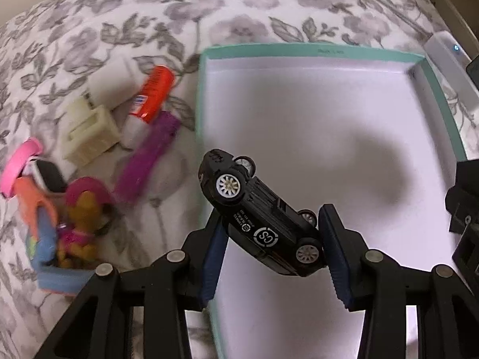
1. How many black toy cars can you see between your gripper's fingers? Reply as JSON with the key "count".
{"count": 1}
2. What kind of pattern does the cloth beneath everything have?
The cloth has a pattern of grey flowers and leaves on a pale background.
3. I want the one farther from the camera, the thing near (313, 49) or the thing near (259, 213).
The thing near (313, 49)
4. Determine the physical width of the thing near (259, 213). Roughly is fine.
About 1 inch
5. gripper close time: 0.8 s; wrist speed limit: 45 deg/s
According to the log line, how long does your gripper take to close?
0.8 s
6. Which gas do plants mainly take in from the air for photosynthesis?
Carbon dioxide
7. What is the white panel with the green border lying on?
A patterned cloth
